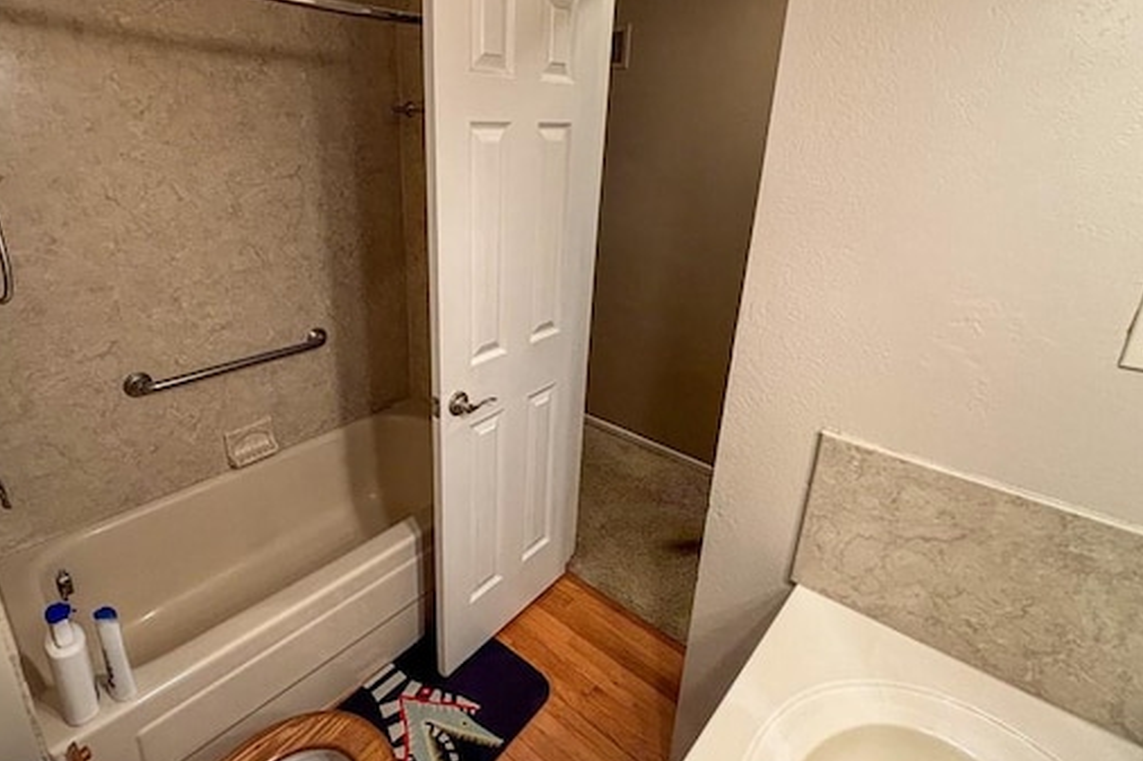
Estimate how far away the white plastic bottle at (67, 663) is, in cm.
106.3
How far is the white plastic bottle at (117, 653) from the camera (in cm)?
111.4
